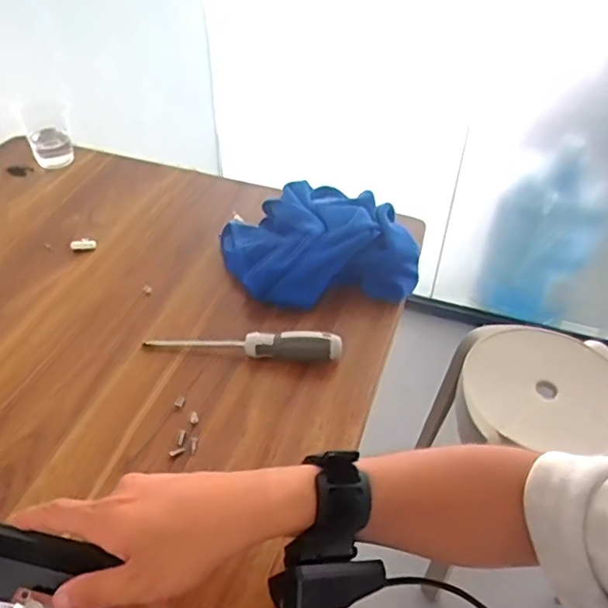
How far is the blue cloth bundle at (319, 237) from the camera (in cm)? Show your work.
Edge pixels: (223, 261), (418, 245)
True span parallel to the image plane ≈ 21.3 cm
Span in the image = √((418 − 223)² + (261 − 245)²) = 196 px
Focal length ≈ 590 px
Depth = focal length × true span ÷ span in the image = 590 × 21.3 ÷ 196 = 64.1 cm
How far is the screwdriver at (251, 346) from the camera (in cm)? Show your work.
Edge pixels: (143, 346), (342, 346)
True span parallel to the image plane ≈ 18.5 cm
Span in the image = 342 − 143 = 199 px
Depth = focal length × true span ÷ span in the image = 590 × 18.5 ÷ 199 = 54.8 cm
